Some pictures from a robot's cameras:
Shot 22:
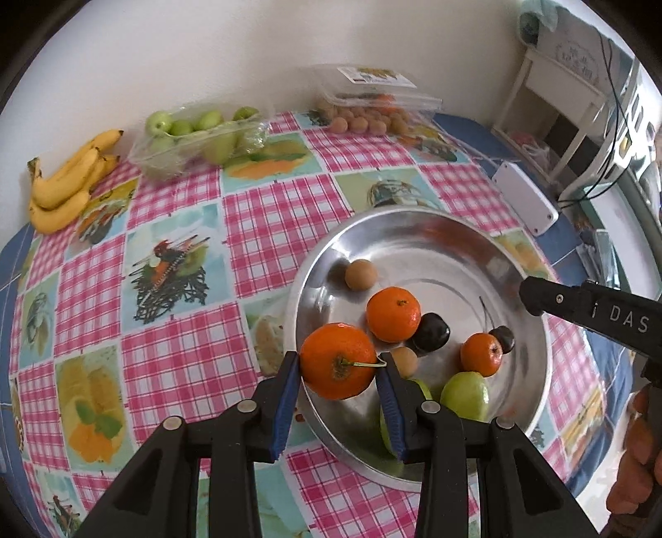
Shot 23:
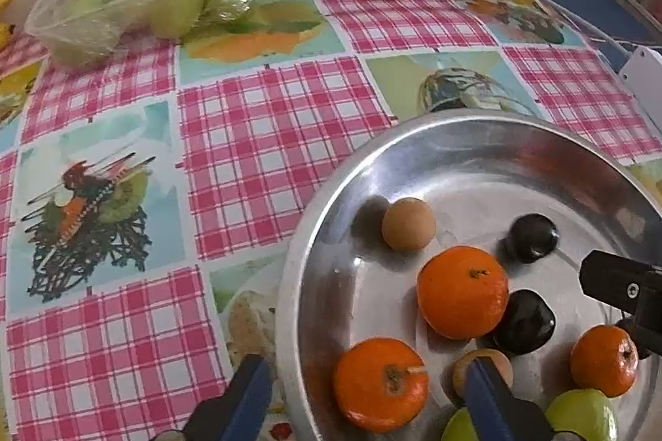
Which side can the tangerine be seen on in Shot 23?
right
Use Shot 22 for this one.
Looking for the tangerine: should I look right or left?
right
